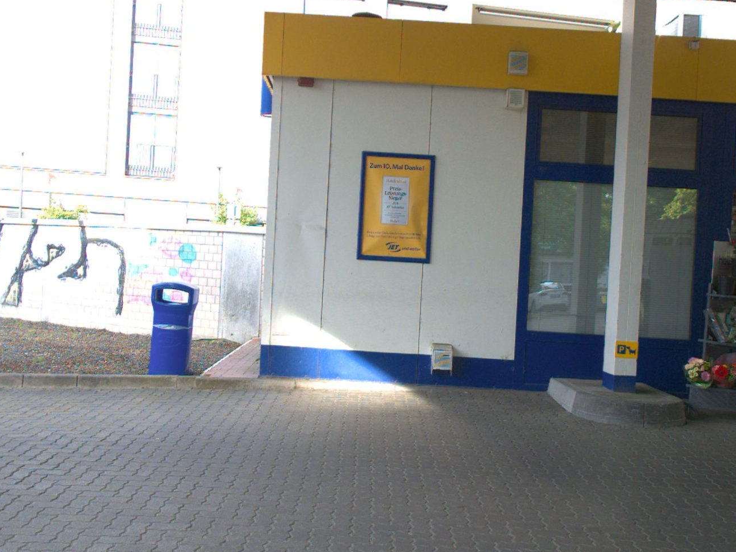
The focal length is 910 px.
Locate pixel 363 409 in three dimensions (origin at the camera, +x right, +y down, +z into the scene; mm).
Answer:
(-44, 1138, 8153)

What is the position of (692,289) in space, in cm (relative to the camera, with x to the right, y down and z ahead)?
(332, 13, 939)

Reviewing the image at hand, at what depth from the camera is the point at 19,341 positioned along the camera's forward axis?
12440 millimetres

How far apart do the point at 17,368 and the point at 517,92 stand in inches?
233

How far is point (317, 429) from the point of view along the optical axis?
24.1ft

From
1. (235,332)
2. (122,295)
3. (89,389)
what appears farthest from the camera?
(122,295)

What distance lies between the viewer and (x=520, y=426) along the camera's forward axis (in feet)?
25.2

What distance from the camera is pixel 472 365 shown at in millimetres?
9269

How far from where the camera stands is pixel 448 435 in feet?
23.9

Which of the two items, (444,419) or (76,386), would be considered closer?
(444,419)

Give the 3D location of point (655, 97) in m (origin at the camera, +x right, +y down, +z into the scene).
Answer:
(2.65, -1.57, 8.45)

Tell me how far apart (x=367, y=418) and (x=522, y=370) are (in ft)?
7.03

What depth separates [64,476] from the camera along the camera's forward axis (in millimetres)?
5964

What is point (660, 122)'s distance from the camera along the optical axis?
30.6 feet

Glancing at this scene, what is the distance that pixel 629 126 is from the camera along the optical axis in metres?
8.45

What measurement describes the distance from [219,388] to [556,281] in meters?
3.56

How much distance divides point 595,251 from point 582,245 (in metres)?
0.14

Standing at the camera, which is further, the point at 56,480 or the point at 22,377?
the point at 22,377

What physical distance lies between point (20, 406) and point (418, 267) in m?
3.98

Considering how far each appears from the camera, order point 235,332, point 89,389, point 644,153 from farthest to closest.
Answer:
point 235,332, point 89,389, point 644,153

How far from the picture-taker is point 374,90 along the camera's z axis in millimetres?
9236

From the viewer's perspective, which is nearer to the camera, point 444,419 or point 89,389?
point 444,419

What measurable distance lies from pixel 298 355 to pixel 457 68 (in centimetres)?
318
